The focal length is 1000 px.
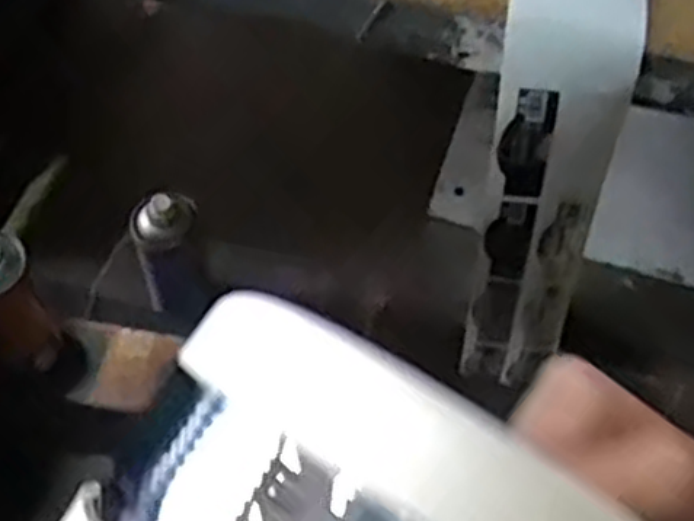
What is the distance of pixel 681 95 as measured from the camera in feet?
1.692

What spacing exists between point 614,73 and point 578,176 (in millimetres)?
80

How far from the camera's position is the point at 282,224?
1.244m

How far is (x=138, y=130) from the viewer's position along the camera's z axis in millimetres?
1231

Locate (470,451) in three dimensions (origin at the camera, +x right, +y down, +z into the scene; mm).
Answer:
(26, 39, 206)

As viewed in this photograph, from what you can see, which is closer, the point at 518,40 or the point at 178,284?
the point at 518,40

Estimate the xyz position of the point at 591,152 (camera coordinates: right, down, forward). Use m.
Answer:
(0.138, -0.061, 0.556)

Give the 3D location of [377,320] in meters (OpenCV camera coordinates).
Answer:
(0.033, 0.063, 1.042)

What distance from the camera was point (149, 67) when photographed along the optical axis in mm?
1181

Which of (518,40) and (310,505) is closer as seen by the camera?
(310,505)

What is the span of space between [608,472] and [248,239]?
3.483 ft

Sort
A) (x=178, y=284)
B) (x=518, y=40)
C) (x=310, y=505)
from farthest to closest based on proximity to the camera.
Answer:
(x=178, y=284) > (x=518, y=40) > (x=310, y=505)

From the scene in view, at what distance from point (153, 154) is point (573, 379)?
3.414 ft

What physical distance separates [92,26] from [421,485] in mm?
1051

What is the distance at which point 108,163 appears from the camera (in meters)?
1.257

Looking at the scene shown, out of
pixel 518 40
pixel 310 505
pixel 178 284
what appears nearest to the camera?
pixel 310 505

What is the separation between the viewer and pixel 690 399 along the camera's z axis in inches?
41.09

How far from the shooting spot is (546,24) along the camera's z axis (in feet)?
1.634

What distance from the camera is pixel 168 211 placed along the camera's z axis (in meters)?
0.895

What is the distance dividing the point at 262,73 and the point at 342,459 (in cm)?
98.9

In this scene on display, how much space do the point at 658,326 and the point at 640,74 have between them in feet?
1.921

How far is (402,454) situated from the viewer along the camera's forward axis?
20.2 centimetres
